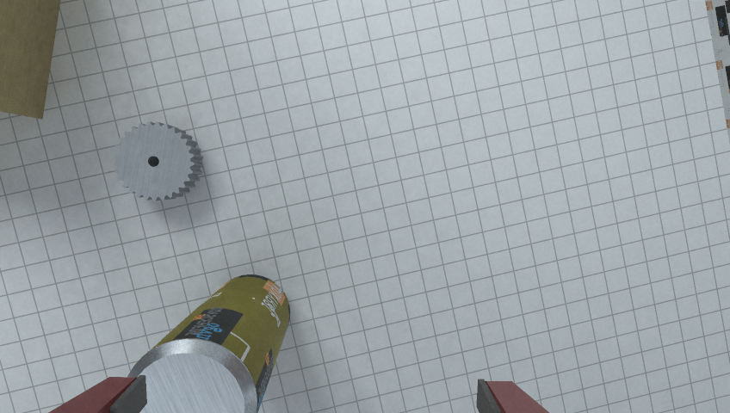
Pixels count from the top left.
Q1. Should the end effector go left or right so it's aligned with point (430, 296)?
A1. It's right for point (430, 296).

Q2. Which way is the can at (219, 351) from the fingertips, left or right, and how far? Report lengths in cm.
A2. For the can at (219, 351): 4.3 centimeters left.

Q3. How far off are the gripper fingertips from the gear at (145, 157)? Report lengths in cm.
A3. I'd put it at 22.1 centimeters.

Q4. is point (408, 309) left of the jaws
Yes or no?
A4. No

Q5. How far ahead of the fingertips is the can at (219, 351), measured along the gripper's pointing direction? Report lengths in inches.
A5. 2.5 inches along the approach axis.

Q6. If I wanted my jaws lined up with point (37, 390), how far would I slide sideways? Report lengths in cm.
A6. 20.4 centimeters left or so.

